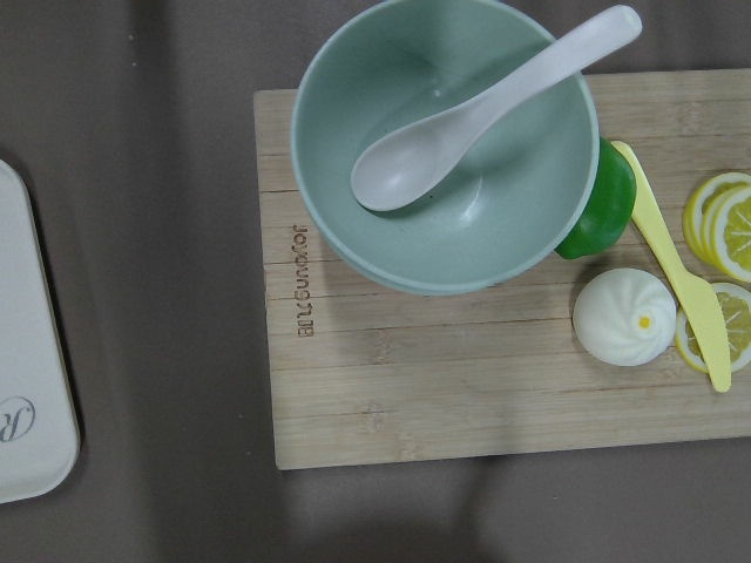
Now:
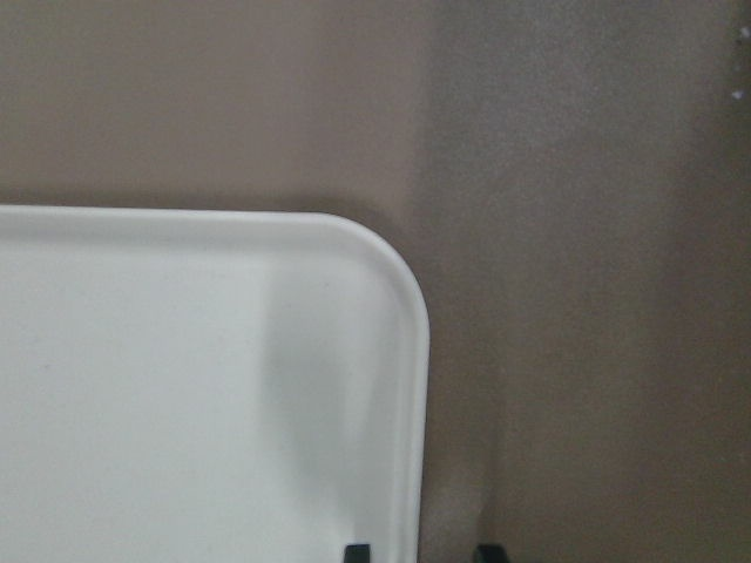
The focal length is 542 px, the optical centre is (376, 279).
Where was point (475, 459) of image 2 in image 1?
[70, 243]
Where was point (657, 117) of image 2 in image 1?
[106, 79]
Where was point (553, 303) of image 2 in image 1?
[84, 167]
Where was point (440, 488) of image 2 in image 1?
[58, 261]
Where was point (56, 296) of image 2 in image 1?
out of view
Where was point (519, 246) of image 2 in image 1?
[63, 146]
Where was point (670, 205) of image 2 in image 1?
[120, 115]
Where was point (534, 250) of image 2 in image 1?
[70, 146]
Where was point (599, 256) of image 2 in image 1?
[97, 142]
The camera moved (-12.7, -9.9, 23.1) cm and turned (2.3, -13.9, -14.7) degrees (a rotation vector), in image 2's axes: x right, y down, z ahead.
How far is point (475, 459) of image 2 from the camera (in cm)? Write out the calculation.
Same point in image 1: (70, 243)
Lens distortion: small
Corrected for the turn = (70, 243) rotated by (-2.3, 13.9, 14.7) degrees = (239, 214)
Shift in y = 214 − 459 = -245 px
Pixels from centre = 214 − 279 = -65 px
Depth = (focal length × move down − pixels from centre × move ahead) ÷ shift = (542 × (-9.9) − (-65) × 23.1) ÷ (-245) = (-5365.8 − (-1501.5)) ÷ (-245) = -3864.3 ÷ (-245) = 15.8 cm
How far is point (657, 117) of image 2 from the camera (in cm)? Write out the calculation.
Same point in image 1: (106, 79)
Lens distortion: small
Corrected for the turn = (106, 79) rotated by (-2.3, 13.9, 14.7) degrees = (306, 76)
Shift in x = 306 − 657 = -351 px
Pixels from centre = 306 − 376 = -70 px
Depth = (focal length × move right − pixels from centre × move ahead) ÷ shift = (542 × (-12.7) − (-70) × 23.1) ÷ (-351) = (-6883.4 − (-1617)) ÷ (-351) = -5266.4 ÷ (-351) = 15.0 cm
